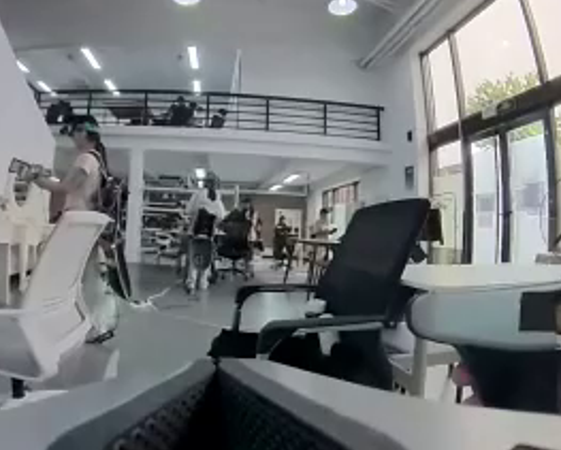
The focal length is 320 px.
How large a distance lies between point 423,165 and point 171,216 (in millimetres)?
4711

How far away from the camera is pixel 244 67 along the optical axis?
6.197 meters

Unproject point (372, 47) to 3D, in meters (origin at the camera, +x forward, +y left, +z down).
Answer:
(6.492, -2.124, -3.819)

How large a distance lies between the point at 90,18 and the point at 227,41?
2897 mm

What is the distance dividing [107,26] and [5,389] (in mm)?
6808

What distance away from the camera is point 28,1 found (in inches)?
167.11

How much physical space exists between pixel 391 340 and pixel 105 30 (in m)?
7.166

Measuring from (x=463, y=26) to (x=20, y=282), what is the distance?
7.403 metres

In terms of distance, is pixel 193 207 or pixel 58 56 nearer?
pixel 193 207

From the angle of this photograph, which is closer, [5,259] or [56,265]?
[56,265]

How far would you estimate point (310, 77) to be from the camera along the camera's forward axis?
6406 mm

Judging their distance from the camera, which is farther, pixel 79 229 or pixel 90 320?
pixel 90 320

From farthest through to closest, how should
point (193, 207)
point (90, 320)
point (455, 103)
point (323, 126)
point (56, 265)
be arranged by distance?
point (323, 126) > point (455, 103) > point (193, 207) > point (90, 320) > point (56, 265)

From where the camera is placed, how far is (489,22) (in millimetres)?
4211

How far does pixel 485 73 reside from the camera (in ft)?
14.529

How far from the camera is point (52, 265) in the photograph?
2.671ft

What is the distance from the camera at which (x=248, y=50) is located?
617.4cm

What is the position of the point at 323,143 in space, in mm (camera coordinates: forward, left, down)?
(6349, -876, -1607)

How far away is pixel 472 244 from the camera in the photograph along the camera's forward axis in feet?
15.591

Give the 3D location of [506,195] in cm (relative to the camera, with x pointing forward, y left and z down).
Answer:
(419.0, -318.2, -37.0)

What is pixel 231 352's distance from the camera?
1029mm

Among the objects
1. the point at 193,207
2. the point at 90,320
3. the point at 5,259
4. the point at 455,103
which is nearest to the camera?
the point at 90,320

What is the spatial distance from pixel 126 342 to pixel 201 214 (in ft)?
7.064
